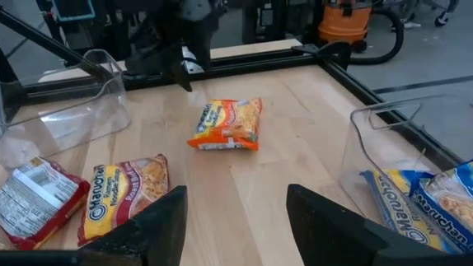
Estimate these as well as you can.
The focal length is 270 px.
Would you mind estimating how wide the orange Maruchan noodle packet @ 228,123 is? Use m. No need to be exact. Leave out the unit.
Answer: 0.10
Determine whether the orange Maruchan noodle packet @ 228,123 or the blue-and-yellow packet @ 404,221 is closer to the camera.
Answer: blue-and-yellow packet
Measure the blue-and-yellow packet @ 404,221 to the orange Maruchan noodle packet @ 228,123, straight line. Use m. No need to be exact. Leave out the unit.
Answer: 0.27
